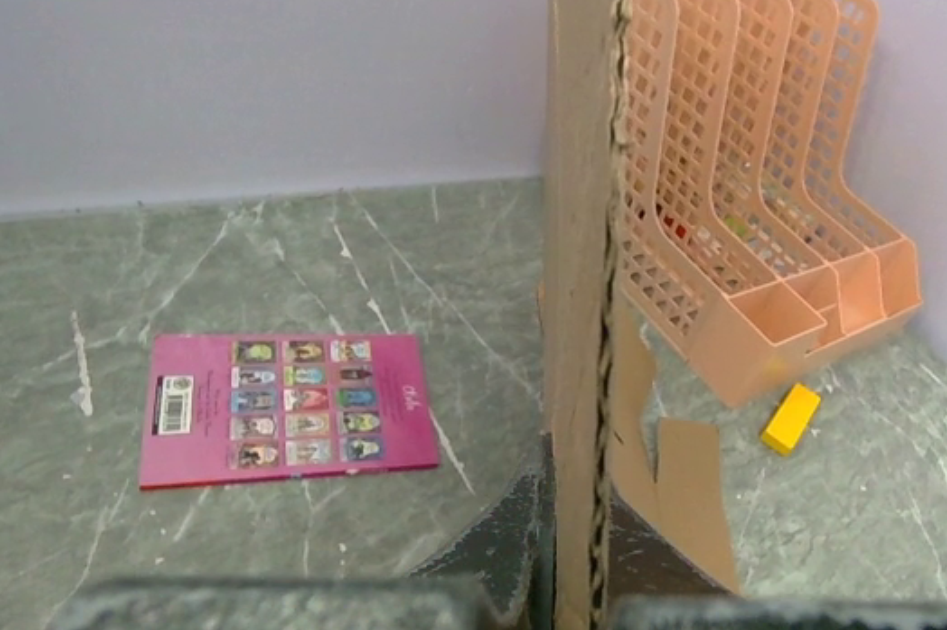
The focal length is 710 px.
Query: Gust hitting the pink printed card at (243, 408) on its outward-facing side: would it move right or left in the photo?
Result: right
Query: Which direction would be a mistaken instruction for sliding from the pink printed card at (243, 408) over to the yellow block at (788, 421) in this image, left or right?
Result: left
